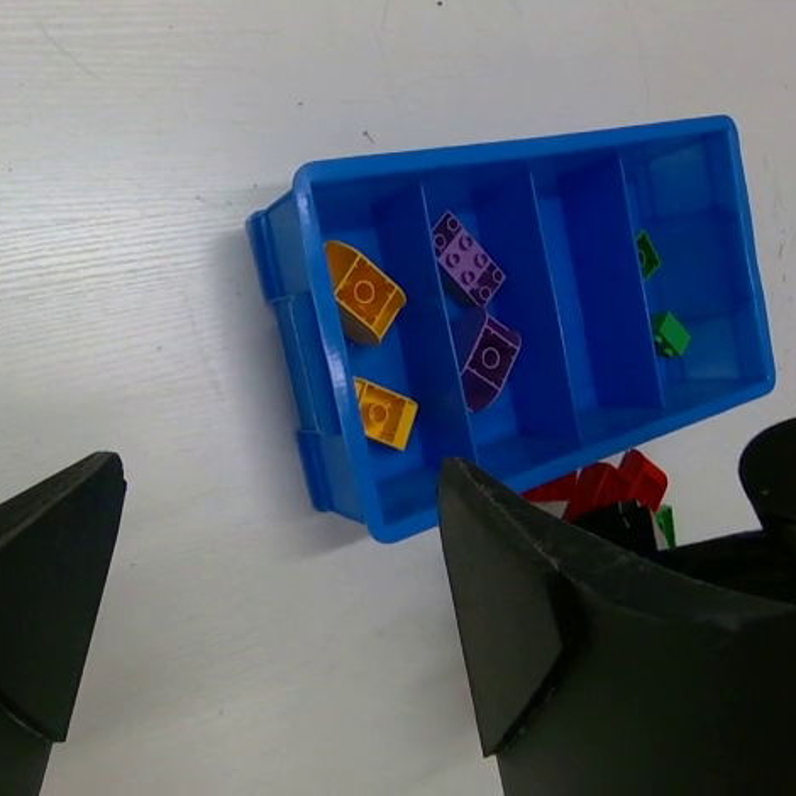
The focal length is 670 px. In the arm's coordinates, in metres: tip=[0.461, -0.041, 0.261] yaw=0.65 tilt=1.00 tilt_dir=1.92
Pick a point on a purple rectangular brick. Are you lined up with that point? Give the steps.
Purple rectangular brick: at (469, 270)
Spot straight below the gripper: (111, 445)
Error right in the image ~ 0.222 m
Error up in the image ~ 0.113 m
Image right, in the arm's axes = (cos(yaw), sin(yaw)) = (cos(0.65), sin(0.65)) = (0.796, 0.605)
Image up, in the arm's axes = (-sin(yaw), cos(yaw)) = (-0.605, 0.796)
Move = error right * image right + error up * image up = 0.222 * (0.796, 0.605) + 0.113 * (-0.605, 0.796) = (0.108, 0.224) m
Target = tip + move = (0.461, -0.041) + (0.108, 0.224) = (0.569, 0.183) m
Length of the move = sqrt(0.108**2 + 0.224**2) = 0.249 m
Lined up (within 0.02 m)? 0.249 >= 0.02, so no
